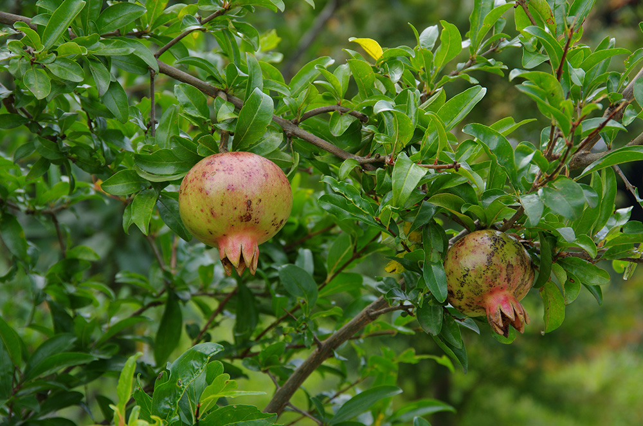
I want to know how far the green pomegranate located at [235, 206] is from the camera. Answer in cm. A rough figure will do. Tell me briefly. The camera is separated from the green pomegranate located at [235, 206] by 56 centimeters.
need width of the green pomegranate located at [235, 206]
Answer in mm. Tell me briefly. The green pomegranate located at [235, 206] is roughly 84 millimeters across.
